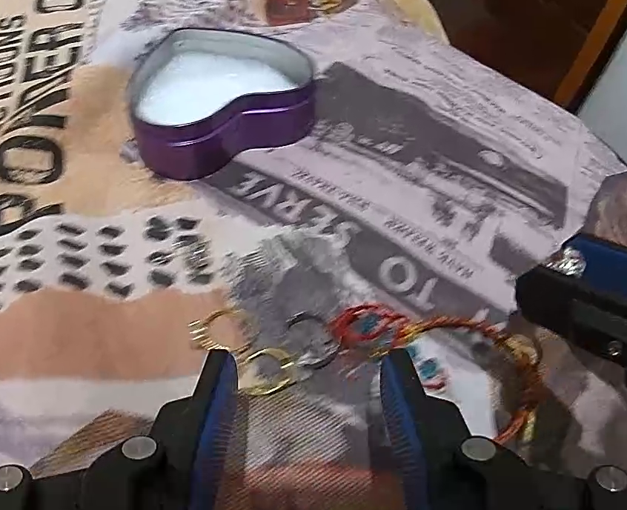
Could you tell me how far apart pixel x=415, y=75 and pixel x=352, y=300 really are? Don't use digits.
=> seven inches
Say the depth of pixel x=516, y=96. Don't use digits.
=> twelve inches
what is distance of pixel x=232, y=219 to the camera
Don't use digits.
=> eight inches
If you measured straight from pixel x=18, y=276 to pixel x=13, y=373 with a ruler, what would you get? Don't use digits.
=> two inches
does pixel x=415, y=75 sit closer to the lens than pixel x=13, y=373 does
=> no
